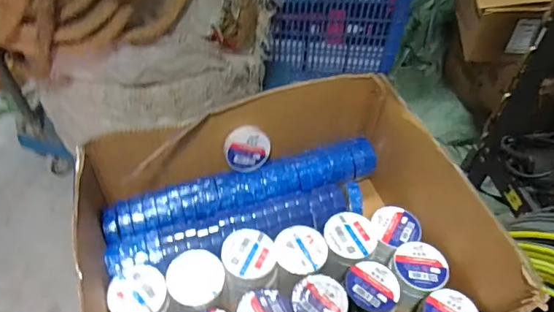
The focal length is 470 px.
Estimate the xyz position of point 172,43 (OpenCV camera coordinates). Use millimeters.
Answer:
(-198, -212, 875)

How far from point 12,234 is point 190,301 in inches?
32.34

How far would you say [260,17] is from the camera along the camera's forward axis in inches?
40.21

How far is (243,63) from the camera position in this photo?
3.292 ft

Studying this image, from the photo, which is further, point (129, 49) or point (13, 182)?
point (13, 182)

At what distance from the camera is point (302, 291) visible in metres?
0.583

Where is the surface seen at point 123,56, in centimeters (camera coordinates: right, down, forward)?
(-28.5, -18.4, 85.6)

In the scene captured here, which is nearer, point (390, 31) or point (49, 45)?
point (49, 45)

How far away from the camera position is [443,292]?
60.4cm

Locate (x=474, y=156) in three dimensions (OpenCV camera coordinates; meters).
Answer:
(0.368, 0.001, 0.910)

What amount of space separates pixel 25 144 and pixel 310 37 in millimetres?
873

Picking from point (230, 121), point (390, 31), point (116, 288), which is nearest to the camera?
point (116, 288)

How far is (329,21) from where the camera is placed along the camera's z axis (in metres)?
1.401

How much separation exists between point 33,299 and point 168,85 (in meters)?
0.604

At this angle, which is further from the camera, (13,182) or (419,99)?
(419,99)

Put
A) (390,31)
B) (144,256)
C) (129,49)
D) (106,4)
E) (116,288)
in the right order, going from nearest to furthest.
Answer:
1. (116,288)
2. (144,256)
3. (106,4)
4. (129,49)
5. (390,31)

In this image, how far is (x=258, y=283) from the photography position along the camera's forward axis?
596 mm

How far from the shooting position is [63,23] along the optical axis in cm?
76.6

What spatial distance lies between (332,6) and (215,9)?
22.79 inches

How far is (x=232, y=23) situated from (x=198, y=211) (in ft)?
1.446

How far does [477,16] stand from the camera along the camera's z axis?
1.103 metres

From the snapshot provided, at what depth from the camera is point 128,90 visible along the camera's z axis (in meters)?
0.939

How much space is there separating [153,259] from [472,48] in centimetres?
91.5
